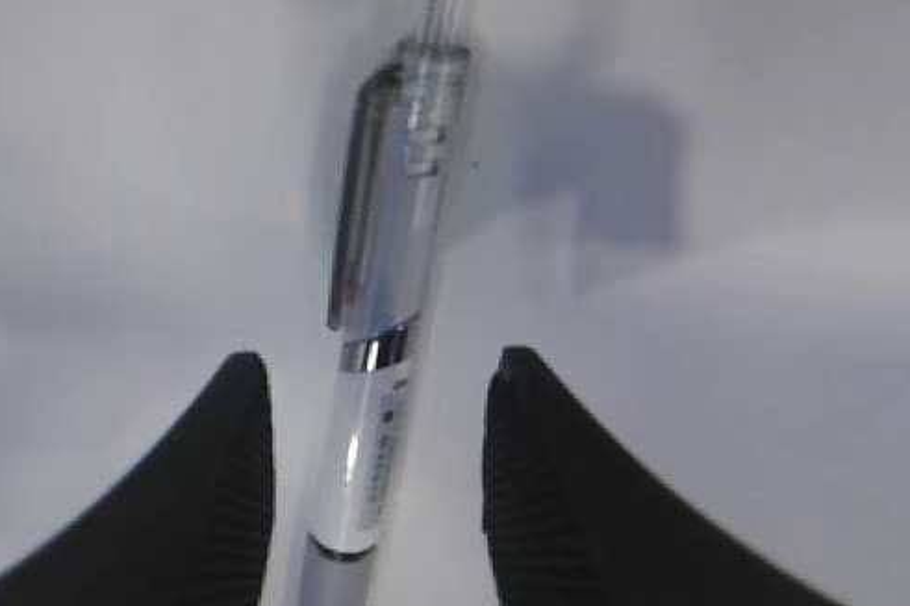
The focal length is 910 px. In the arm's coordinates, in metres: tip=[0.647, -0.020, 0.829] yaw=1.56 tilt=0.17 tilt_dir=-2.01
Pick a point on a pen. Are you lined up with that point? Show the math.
Pen: at (390, 332)
Spot straight below the gripper: (391, 301)
Gap right in the picture ≈ -0.001 m
Gap up in the picture ≈ -0.005 m
Picture right, in the arm's axes = (cos(yaw), sin(yaw)) = (cos(1.56), sin(1.56)) = (0.011, 1.000)
Picture up, in the arm's axes = (-sin(yaw), cos(yaw)) = (-1.000, 0.011)
Move = gap right × picture right + gap up × picture up = -0.001 × (0.011, 1.000) + (-0.005) × (-1.000, 0.011) = (0.005, -0.001) m
Goal = tip + move = (0.647, -0.020) + (0.005, -0.001) = (0.652, -0.021) m
Distance to move = √(0.005² + (-0.001)²) = 0.005 m
Lined up (within 0.02 m)? 0.005 < 0.02, so yes
